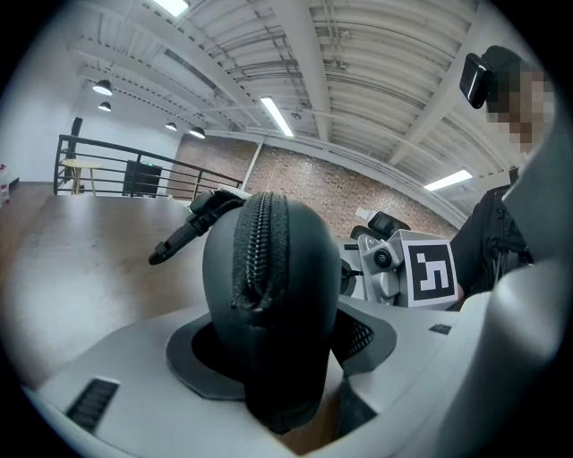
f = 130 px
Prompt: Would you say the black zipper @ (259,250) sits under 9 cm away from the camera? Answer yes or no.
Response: yes

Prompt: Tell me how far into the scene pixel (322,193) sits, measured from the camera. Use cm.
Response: 349.4 cm

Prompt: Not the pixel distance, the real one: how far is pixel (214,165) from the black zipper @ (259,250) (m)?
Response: 5.712 m

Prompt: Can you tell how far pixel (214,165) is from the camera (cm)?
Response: 462.6 cm

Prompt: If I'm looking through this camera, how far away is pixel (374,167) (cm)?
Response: 281.2 cm

